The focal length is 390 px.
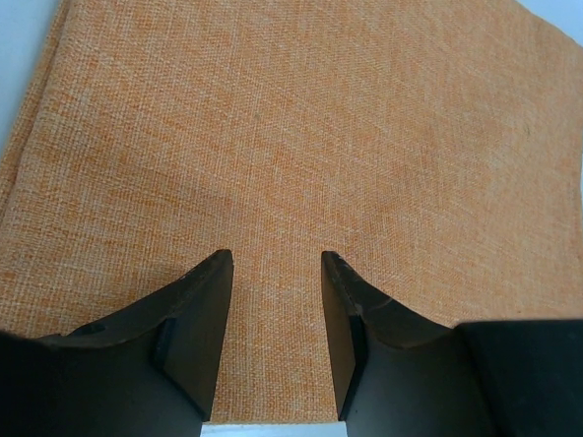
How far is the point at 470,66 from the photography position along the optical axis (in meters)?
0.319

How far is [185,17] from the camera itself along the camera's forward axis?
0.613 feet

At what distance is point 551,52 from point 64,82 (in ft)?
1.436

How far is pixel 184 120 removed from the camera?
18.1cm

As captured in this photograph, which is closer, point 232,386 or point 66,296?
point 66,296

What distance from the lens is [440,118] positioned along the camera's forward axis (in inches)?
11.33

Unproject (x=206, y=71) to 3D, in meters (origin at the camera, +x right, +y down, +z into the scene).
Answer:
(-0.042, -0.073, 0.191)

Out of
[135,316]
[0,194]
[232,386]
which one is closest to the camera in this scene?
[135,316]

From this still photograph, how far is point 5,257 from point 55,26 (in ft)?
0.321

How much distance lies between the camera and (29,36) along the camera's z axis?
6.37 inches

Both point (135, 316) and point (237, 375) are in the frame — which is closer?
point (135, 316)

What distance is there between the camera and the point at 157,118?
172 millimetres

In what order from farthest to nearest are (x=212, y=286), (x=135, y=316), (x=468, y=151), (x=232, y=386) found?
1. (x=468, y=151)
2. (x=232, y=386)
3. (x=212, y=286)
4. (x=135, y=316)

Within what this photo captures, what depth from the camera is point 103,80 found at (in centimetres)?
15.7

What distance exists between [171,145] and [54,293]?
77 millimetres

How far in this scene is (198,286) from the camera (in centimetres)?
10.4

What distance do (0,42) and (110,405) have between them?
0.167m

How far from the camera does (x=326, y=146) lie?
0.747ft

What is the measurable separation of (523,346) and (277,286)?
0.164 m

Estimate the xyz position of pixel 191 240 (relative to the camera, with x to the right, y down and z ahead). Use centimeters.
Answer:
(-4.5, 1.0, 17.3)

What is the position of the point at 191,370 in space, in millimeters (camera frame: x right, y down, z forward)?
(-24, 36, 92)

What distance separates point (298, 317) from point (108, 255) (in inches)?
3.69

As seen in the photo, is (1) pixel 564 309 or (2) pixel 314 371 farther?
(1) pixel 564 309
